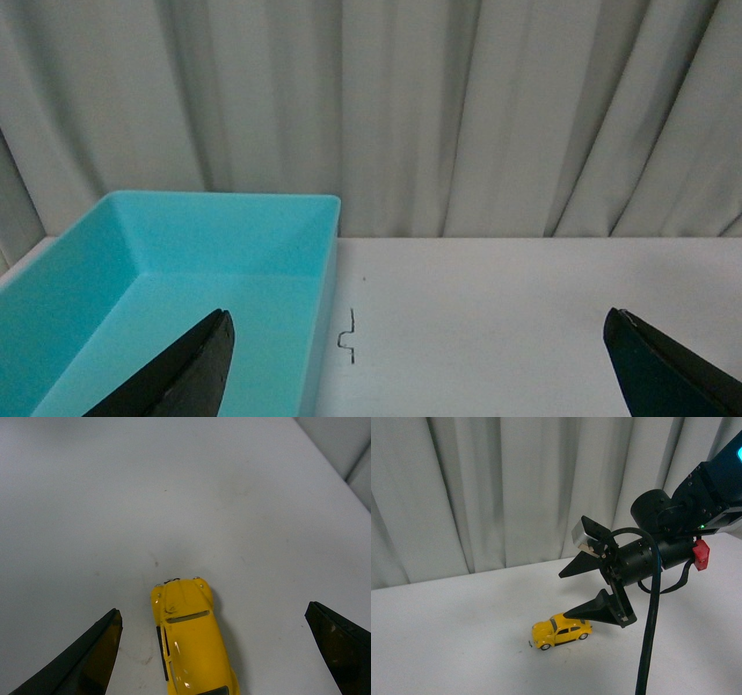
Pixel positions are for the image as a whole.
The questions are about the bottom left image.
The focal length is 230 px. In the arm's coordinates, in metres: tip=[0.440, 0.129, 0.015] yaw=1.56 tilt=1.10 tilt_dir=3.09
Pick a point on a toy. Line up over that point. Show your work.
Toy: at (188, 635)
Spot straight below the gripper: (188, 641)
Offset right in the picture: about -0.001 m
Offset up in the picture: about 0.004 m
Picture right, in the arm's axes = (cos(yaw), sin(yaw)) = (cos(1.56), sin(1.56)) = (0.011, 1.000)
Picture up, in the arm's axes = (-sin(yaw), cos(yaw)) = (-1.000, 0.011)
Move = offset right * picture right + offset up * picture up = -0.001 * (0.011, 1.000) + 0.004 * (-1.000, 0.011) = (-0.004, -0.001) m
New position = tip + move = (0.440, 0.129) + (-0.004, -0.001) = (0.436, 0.128) m
Length of the move = sqrt((-0.004)^2 + (-0.001)^2) = 0.004 m
Lined up before the move (within 0.02 m)? 0.004 < 0.02, so yes
